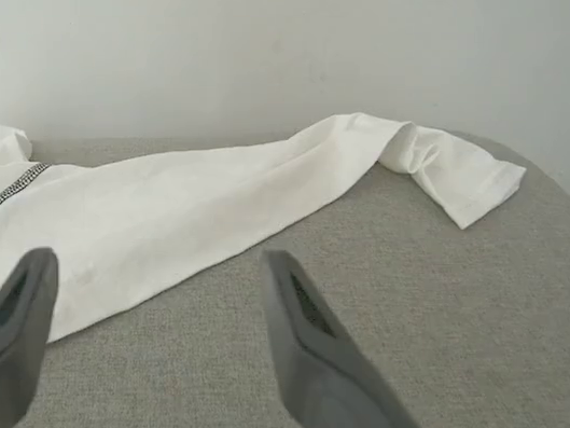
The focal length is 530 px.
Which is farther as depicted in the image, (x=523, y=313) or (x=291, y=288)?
(x=523, y=313)

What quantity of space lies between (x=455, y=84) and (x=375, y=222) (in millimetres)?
289

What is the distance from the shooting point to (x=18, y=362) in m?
0.08

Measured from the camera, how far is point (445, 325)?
28.2 centimetres

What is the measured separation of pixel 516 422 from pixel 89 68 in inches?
17.02

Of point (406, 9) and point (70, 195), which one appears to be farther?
point (406, 9)

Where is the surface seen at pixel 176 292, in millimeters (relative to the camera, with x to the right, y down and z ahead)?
(-55, 40, 267)

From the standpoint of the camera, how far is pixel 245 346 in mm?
248

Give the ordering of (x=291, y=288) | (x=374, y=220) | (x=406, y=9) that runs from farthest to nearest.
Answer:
(x=406, y=9) > (x=374, y=220) > (x=291, y=288)

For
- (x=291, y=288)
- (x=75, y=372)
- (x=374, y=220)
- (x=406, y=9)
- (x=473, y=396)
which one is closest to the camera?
(x=291, y=288)

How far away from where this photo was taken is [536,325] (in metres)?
0.30

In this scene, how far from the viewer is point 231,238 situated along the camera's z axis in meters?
0.31

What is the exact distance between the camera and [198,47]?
1.623 ft

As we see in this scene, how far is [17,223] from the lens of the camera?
283 mm

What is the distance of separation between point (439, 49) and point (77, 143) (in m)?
0.35

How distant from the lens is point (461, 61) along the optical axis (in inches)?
21.94

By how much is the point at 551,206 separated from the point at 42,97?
43.8 cm

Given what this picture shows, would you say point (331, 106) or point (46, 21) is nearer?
point (46, 21)

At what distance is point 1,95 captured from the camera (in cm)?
48.3

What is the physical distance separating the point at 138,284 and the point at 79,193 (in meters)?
0.09

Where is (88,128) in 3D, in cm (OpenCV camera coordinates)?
(-20.3, -8.9, 52.5)

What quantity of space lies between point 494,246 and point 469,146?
88mm

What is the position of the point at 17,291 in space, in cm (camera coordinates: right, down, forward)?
(-4.7, 1.4, 8.8)
